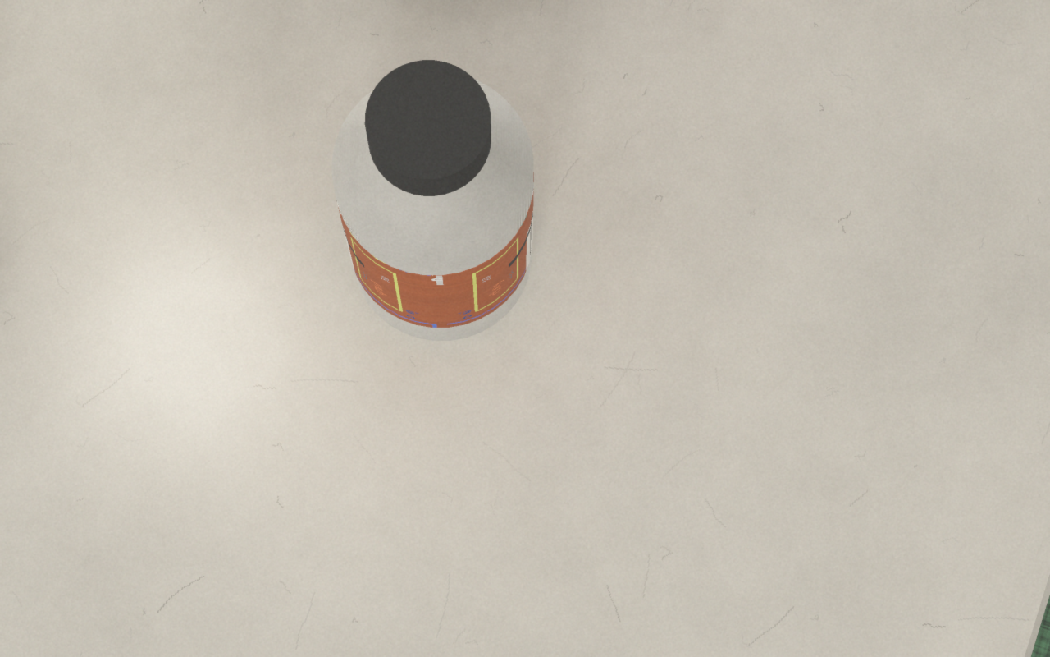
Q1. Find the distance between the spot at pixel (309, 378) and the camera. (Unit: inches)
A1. The depth is 25.8 inches.

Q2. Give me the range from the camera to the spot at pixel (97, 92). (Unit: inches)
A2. Roughly 26.6 inches.

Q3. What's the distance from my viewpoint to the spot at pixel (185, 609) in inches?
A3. About 25.1 inches from the camera.

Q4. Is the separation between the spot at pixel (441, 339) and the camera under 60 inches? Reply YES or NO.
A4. YES

